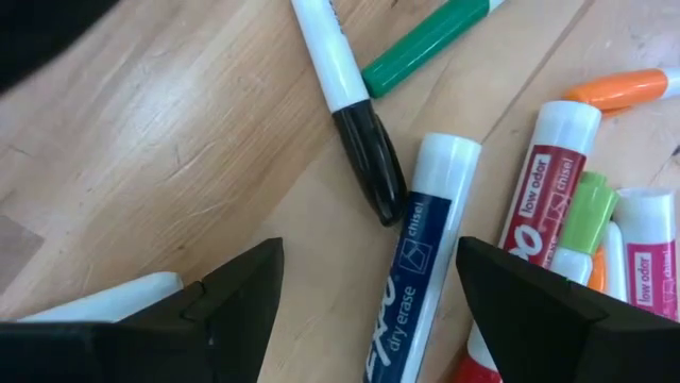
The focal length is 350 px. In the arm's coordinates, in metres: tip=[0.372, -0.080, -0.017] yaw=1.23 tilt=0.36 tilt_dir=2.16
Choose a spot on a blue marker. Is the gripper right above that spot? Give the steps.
Blue marker: pixel (413, 265)
Going straight down, the gripper lands at: (372, 253)
Error right in the picture ≈ 0.009 m
Error up in the picture ≈ -0.001 m
Picture right, in the arm's axes = (cos(yaw), sin(yaw)) = (cos(1.23), sin(1.23)) = (0.334, 0.942)
Picture up, in the arm's axes = (-sin(yaw), cos(yaw)) = (-0.942, 0.334)
Move = error right · picture right + error up · picture up = 0.009 · (0.334, 0.942) + (-0.001) · (-0.942, 0.334) = (0.004, 0.008) m
Target = tip + move = (0.372, -0.080) + (0.004, 0.008) = (0.376, -0.072) m
Length of the move = √(0.004² + 0.008²) = 0.009 m
Lined up (within 0.02 m)? 0.009 < 0.02, so yes
